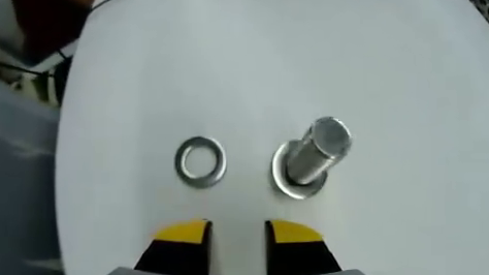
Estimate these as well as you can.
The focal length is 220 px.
(1) How wide is the small washer at 198,142, for grasping purposes? Answer in m. Leave out the unit.
Solution: 0.036
